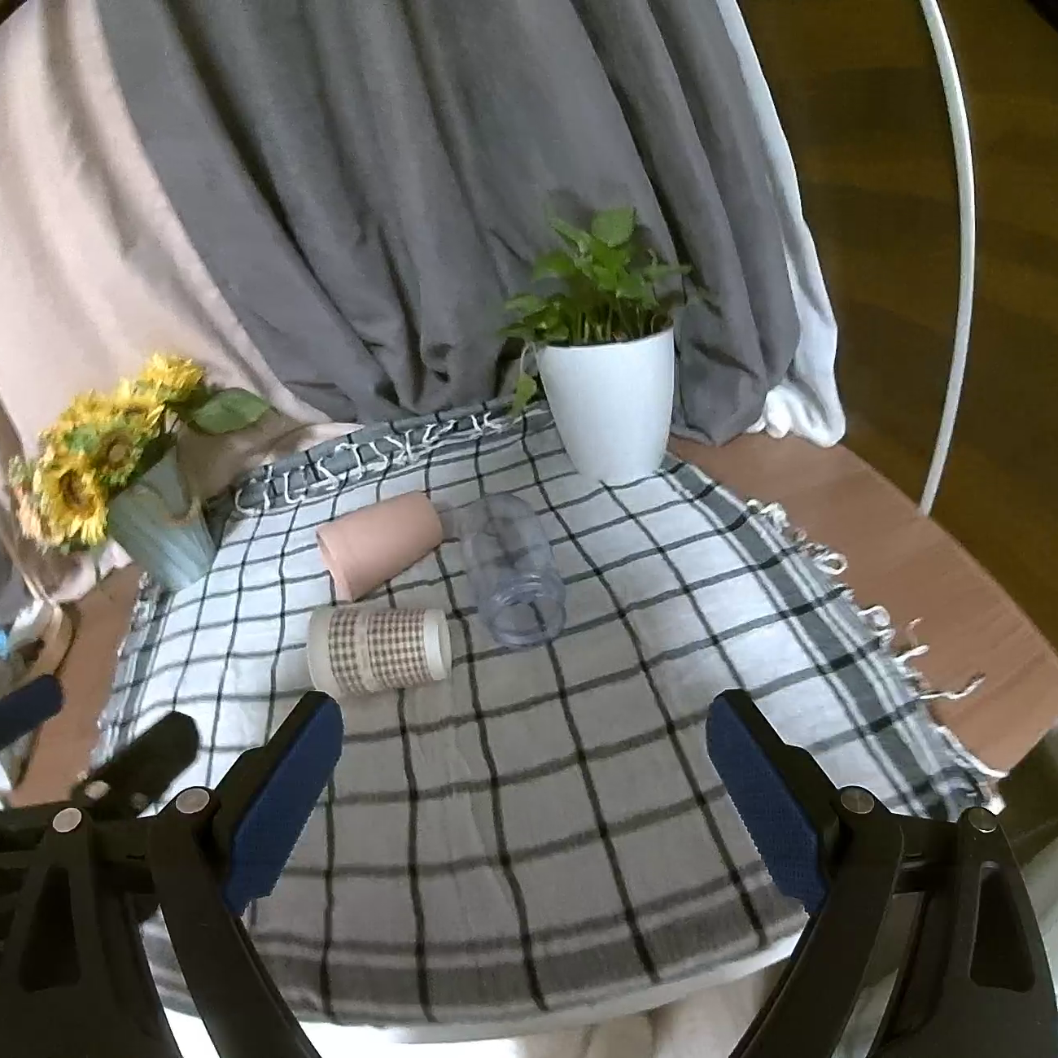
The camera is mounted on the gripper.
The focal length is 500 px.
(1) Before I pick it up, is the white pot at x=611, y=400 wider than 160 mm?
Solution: No
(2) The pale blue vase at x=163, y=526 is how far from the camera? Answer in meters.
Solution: Approx. 0.476 m
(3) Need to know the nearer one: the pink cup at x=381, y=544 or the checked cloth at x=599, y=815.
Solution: The checked cloth
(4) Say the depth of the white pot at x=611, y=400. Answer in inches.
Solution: Approx. 17.5 in
